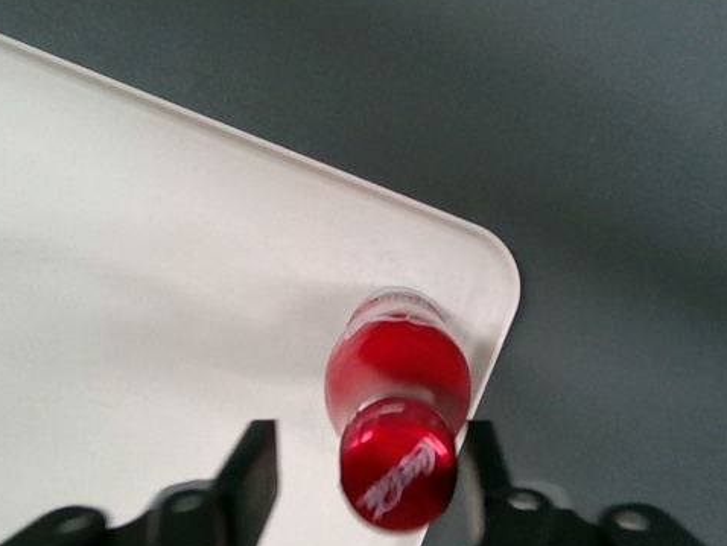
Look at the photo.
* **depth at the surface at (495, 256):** 31.0 cm
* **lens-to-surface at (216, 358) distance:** 31.8 cm
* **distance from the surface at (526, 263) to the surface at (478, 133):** 7.5 cm
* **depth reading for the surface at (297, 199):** 31.2 cm
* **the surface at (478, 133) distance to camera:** 30.8 cm
